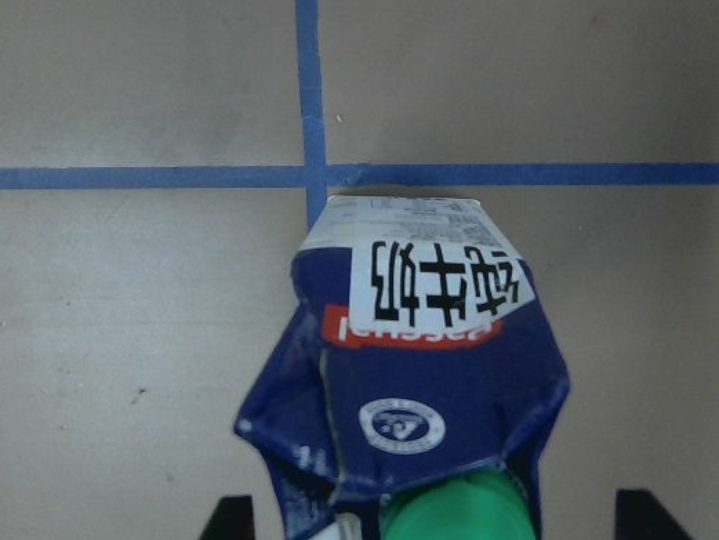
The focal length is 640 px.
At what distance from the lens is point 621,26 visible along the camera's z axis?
0.27m

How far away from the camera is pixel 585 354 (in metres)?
0.32

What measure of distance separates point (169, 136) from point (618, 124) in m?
0.20

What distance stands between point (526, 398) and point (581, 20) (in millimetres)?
204

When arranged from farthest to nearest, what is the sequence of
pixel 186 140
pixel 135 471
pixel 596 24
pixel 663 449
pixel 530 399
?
pixel 135 471, pixel 663 449, pixel 186 140, pixel 596 24, pixel 530 399

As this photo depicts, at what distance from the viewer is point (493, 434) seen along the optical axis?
5.02 inches

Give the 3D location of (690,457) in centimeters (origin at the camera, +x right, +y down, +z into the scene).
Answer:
(17.4, 9.9, 32.7)

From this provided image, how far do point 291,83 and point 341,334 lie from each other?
0.17m

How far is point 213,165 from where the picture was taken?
0.30 m

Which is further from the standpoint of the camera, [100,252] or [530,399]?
[100,252]

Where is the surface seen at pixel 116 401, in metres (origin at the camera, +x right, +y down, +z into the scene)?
(-0.126, 0.068, 0.337)

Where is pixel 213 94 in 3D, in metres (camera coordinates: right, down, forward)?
(-0.066, -0.079, 0.292)

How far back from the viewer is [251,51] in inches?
11.25

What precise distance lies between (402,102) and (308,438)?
7.78 inches

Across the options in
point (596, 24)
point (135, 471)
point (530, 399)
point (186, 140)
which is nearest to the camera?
point (530, 399)

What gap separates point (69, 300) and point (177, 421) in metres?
0.08

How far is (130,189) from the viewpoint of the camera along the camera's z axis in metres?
0.31

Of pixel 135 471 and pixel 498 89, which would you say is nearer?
pixel 498 89

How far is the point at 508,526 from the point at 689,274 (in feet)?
0.74

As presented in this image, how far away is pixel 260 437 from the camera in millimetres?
123

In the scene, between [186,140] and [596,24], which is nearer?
[596,24]

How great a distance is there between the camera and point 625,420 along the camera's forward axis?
324 mm

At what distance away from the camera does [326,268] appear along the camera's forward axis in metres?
0.18
